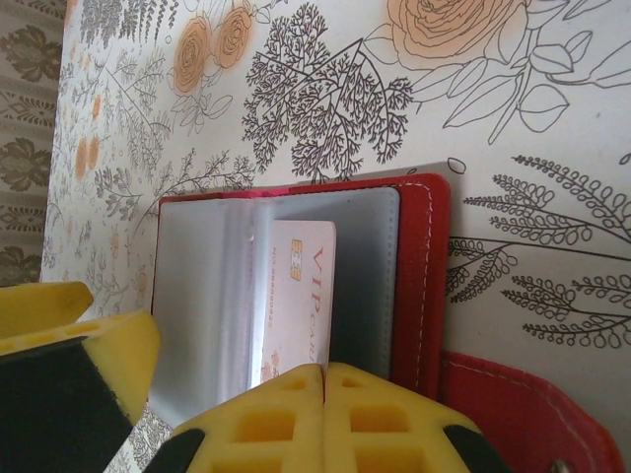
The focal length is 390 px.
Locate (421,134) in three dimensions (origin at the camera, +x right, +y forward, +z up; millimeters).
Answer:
(26, 98, 26)

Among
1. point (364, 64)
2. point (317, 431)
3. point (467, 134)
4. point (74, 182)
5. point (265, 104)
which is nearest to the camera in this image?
point (317, 431)

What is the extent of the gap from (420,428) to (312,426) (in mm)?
18

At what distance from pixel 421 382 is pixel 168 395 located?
129mm

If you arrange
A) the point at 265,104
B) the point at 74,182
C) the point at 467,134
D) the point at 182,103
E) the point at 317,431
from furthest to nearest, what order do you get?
the point at 74,182, the point at 182,103, the point at 265,104, the point at 467,134, the point at 317,431

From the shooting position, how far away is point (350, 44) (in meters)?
0.12

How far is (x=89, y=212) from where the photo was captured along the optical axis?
318 millimetres

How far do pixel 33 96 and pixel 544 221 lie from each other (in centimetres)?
61.3

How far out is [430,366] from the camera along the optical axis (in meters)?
0.09

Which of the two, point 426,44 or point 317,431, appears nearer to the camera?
point 317,431

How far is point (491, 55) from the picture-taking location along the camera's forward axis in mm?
86

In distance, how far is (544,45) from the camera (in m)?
0.08

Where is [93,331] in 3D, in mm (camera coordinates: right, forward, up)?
(-74, 126, -32)

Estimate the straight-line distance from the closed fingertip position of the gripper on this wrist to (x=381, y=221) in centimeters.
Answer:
4.2

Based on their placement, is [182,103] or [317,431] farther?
[182,103]

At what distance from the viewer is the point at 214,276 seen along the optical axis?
146 mm

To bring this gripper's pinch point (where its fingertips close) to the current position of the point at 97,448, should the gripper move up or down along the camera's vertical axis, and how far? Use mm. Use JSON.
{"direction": "down", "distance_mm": 30}

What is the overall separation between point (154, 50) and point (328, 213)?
0.640 feet

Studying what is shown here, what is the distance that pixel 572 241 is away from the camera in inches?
2.87

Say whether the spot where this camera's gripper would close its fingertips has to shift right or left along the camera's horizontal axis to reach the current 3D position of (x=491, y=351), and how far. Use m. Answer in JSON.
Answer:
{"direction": "right", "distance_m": 0.036}

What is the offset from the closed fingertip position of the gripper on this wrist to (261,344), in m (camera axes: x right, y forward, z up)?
(-0.020, 0.035, 0.000)

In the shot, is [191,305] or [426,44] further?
[191,305]

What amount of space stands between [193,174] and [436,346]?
0.14 metres

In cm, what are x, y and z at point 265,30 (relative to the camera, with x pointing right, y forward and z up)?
(-2.1, 15.1, 8.2)

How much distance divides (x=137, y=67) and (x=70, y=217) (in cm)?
18.7

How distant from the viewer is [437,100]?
3.77 inches

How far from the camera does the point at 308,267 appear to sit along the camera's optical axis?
102mm
